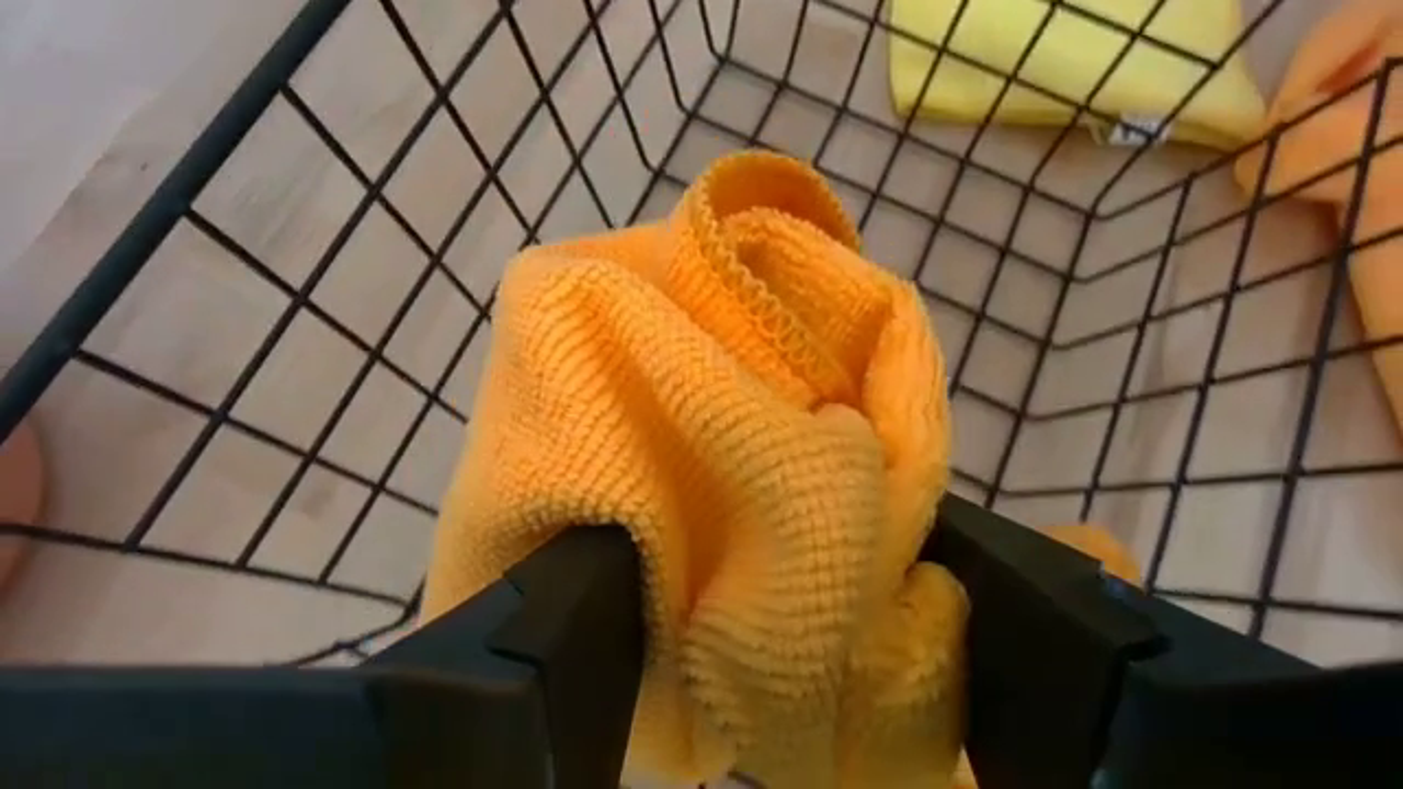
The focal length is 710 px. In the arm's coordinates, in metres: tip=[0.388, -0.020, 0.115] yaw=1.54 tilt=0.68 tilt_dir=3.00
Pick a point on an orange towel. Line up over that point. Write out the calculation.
Orange towel: at (746, 439)
Where the gripper would land: (772, 526)
Offset right in the picture ≈ -0.007 m
Offset up in the picture ≈ 0.006 m
Picture right, in the arm's axes = (cos(yaw), sin(yaw)) = (cos(1.54), sin(1.54)) = (0.031, 1.000)
Picture up, in the arm's axes = (-sin(yaw), cos(yaw)) = (-1.000, 0.031)
Move = offset right * picture right + offset up * picture up = -0.007 * (0.031, 1.000) + 0.006 * (-1.000, 0.031) = (-0.006, -0.007) m
New position = tip + move = (0.388, -0.020) + (-0.006, -0.007) = (0.382, -0.027) m
Length of the move = sqrt((-0.006)^2 + (-0.007)^2) = 0.009 m
Lined up to begin with (within 0.02 m)? 0.009 < 0.02, so yes
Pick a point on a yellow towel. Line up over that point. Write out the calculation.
Yellow towel: at (1077, 53)
Where the gripper would land: (772, 526)
Offset right in the picture ≈ 0.141 m
Offset up in the picture ≈ 0.195 m
Picture right, in the arm's axes = (cos(yaw), sin(yaw)) = (cos(1.54), sin(1.54)) = (0.031, 1.000)
Picture up, in the arm's axes = (-sin(yaw), cos(yaw)) = (-1.000, 0.031)
Move = offset right * picture right + offset up * picture up = 0.141 * (0.031, 1.000) + 0.195 * (-1.000, 0.031) = (-0.191, 0.147) m
New position = tip + move = (0.388, -0.020) + (-0.191, 0.147) = (0.197, 0.127) m
Length of the move = sqrt((-0.191)^2 + 0.147^2) = 0.241 m
Lined up to begin with (within 0.02 m)? 0.241 >= 0.02, so no
